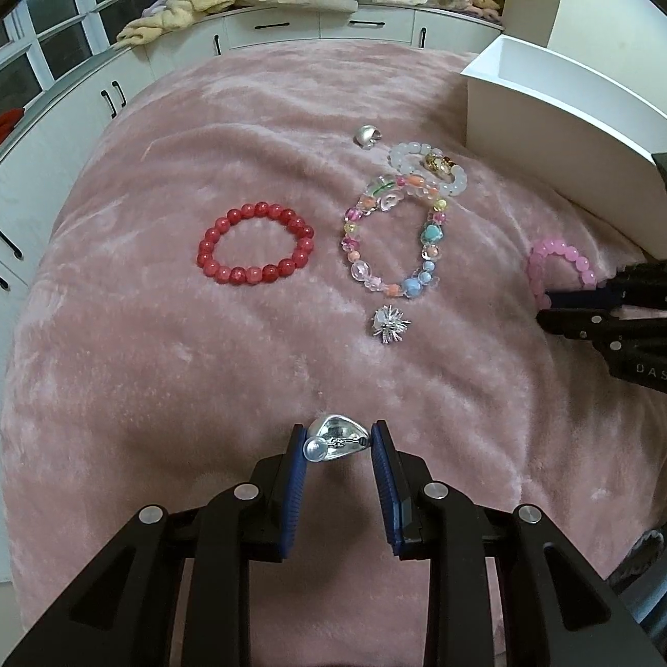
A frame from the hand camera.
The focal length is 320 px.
Picture a shutter sliding up over the image from the bottom. Which gets covered first: the spiky silver earring or the gold charm? the spiky silver earring
Should a centred tool travel towards or away from the left side of the frame to grab the gold charm? away from
